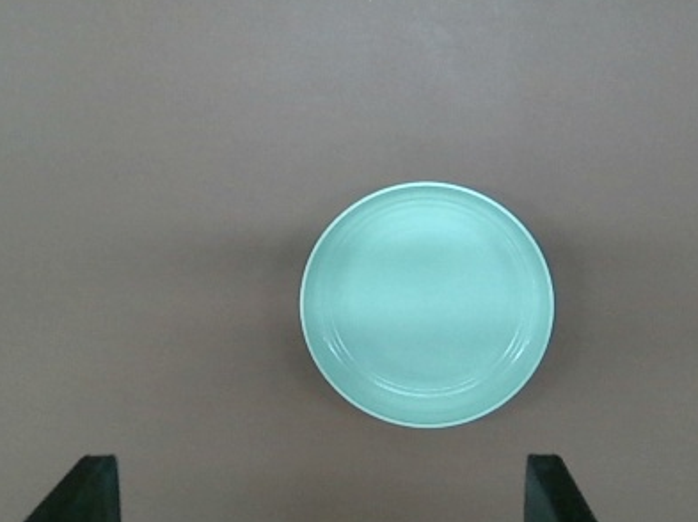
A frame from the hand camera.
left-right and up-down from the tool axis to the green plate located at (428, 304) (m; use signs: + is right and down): [0.059, 0.049]
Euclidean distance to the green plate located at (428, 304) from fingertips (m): 0.401
